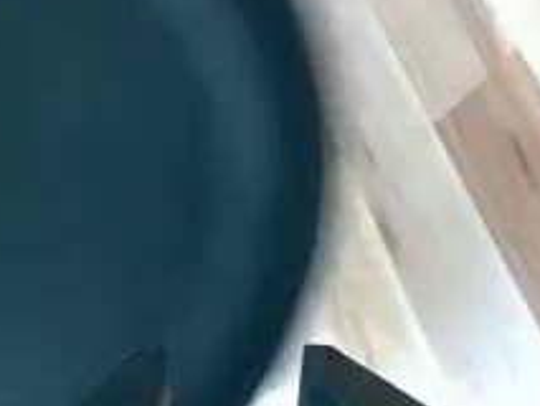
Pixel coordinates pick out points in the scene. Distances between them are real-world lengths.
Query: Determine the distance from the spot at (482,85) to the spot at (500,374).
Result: 109 mm.
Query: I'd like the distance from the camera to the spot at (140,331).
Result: 210 mm.
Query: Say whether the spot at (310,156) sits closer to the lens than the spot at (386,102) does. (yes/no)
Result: Yes.
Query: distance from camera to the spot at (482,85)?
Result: 329 mm.
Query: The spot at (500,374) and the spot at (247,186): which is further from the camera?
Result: The spot at (500,374).
